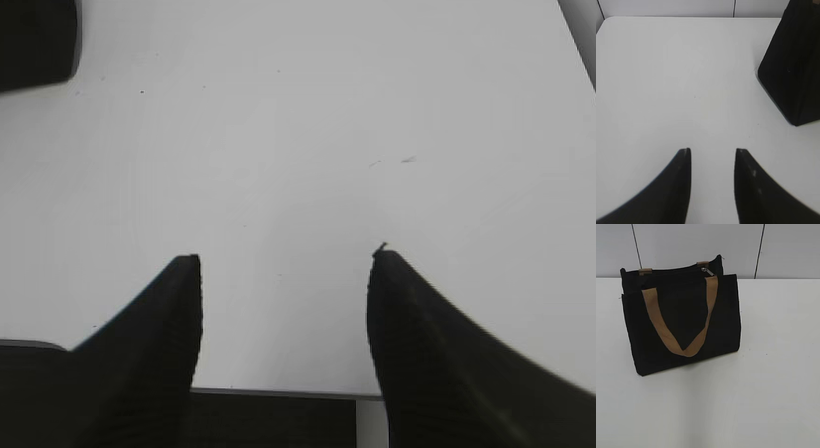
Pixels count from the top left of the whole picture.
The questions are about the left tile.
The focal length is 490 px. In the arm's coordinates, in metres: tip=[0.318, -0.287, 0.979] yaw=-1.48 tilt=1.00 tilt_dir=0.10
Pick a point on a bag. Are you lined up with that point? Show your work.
Bag: at (22, 26)
Where the gripper would land, going straight down: (284, 415)
Offset right in the image ≈ -0.205 m
Offset up in the image ≈ 0.279 m
Image right, in the arm's axes = (cos(yaw), sin(yaw)) = (cos(-1.48), sin(-1.48)) = (0.091, -0.996)
Image up, in the arm's axes = (-sin(yaw), cos(yaw)) = (0.996, 0.091)
Move = offset right × image right + offset up × image up = -0.205 × (0.091, -0.996) + 0.279 × (0.996, 0.091) = (0.259, 0.230) m
New position = tip + move = (0.318, -0.287) + (0.259, 0.230) = (0.577, -0.057) m
Length of the move = √(0.259² + 0.230²) = 0.346 m
Lined up (within 0.02 m)? 0.346 ≥ 0.02, so no
